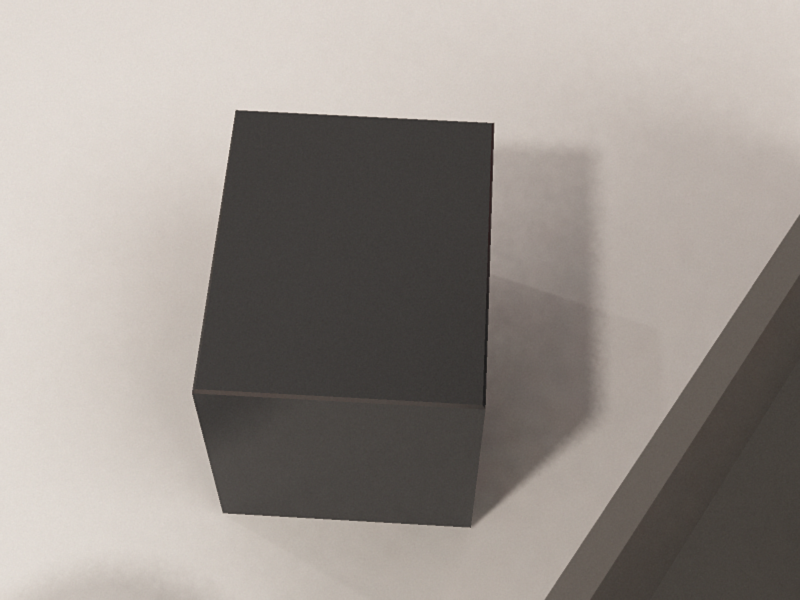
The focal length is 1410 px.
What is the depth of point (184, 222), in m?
0.467
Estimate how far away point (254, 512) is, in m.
0.410
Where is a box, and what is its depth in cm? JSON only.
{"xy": [349, 318], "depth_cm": 35.9}
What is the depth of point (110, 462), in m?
0.421
